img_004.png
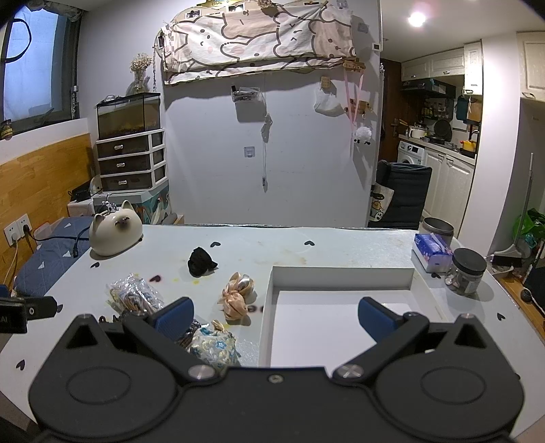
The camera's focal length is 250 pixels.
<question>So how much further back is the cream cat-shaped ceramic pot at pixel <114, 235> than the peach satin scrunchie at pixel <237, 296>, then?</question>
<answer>5.6 in</answer>
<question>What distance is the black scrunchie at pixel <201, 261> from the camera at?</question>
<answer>22.0 in</answer>
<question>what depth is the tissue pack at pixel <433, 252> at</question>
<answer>21.4 in</answer>
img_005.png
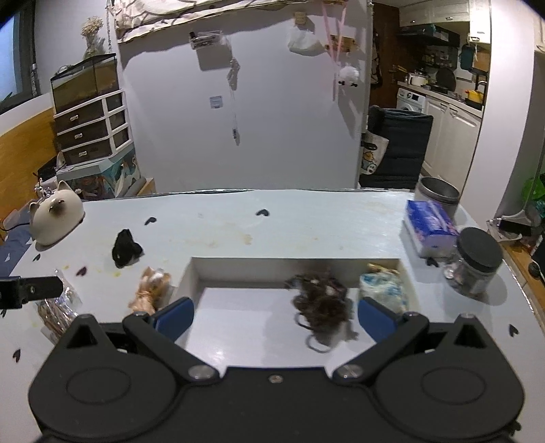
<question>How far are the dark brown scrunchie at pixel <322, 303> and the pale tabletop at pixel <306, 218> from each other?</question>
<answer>9.9 in</answer>
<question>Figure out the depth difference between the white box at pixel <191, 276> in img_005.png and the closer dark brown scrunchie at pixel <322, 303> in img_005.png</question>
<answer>2.5 in</answer>
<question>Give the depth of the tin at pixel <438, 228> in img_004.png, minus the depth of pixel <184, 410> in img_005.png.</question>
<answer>23.9 in</answer>
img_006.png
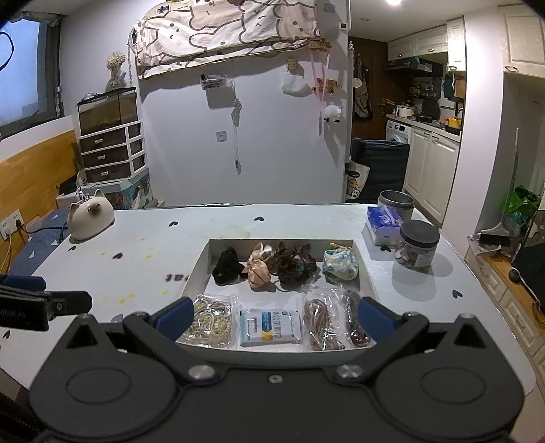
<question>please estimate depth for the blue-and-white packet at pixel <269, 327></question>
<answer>15.1 in</answer>
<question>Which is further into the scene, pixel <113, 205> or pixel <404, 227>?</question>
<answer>pixel <113, 205></answer>
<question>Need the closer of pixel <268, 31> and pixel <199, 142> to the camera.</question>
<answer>pixel <268, 31></answer>
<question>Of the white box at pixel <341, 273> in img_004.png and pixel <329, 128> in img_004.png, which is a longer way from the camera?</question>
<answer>pixel <329, 128> in img_004.png</answer>
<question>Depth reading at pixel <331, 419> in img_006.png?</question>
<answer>1.6 in</answer>
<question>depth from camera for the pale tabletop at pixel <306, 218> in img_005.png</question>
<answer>20.3 in</answer>
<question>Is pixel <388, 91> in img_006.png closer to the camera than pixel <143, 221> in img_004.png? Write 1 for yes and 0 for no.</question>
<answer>0</answer>
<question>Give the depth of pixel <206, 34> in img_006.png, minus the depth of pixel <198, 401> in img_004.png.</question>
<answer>34.5 in</answer>
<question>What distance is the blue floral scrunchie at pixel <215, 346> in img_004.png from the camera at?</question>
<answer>12.8 in</answer>
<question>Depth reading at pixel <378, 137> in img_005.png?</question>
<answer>44.4 in</answer>
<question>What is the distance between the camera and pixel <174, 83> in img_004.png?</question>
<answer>40.7 in</answer>
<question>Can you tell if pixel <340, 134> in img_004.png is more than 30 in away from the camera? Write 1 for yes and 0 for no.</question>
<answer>1</answer>
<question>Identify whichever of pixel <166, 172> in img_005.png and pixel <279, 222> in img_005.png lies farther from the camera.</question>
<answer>pixel <166, 172> in img_005.png</answer>
